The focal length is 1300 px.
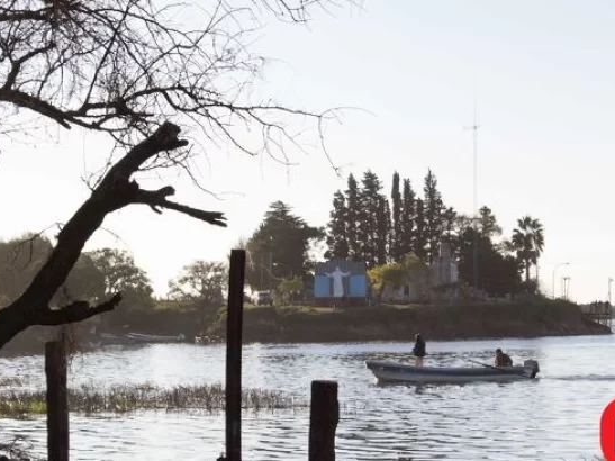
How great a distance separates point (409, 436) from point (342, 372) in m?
39.6

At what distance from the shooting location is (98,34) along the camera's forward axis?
13303 millimetres

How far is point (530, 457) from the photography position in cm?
3333

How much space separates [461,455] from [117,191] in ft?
64.9

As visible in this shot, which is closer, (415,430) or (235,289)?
(235,289)

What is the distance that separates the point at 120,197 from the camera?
1579 cm

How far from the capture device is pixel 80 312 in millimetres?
16305

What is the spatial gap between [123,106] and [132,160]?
1164mm

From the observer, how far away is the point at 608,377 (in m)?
70.0

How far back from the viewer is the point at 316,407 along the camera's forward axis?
14281mm

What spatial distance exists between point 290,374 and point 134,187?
202 ft

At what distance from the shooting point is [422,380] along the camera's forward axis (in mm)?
63056

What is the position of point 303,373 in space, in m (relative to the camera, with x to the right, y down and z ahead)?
(-0.27, 8.56, 77.70)

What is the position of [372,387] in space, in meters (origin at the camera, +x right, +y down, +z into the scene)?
(3.18, 7.66, 63.46)

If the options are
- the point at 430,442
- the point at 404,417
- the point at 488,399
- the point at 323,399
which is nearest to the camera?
the point at 323,399

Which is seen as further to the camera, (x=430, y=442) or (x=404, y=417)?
(x=404, y=417)

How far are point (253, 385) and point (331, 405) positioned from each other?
5309 centimetres

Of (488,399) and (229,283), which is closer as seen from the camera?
(229,283)

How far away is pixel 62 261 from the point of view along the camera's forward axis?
16340 millimetres

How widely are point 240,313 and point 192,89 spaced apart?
2953mm

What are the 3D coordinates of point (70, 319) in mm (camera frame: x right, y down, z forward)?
(-2961, 1116, 16276)

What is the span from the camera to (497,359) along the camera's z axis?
64.4m

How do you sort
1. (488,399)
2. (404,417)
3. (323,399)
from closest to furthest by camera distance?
(323,399)
(404,417)
(488,399)
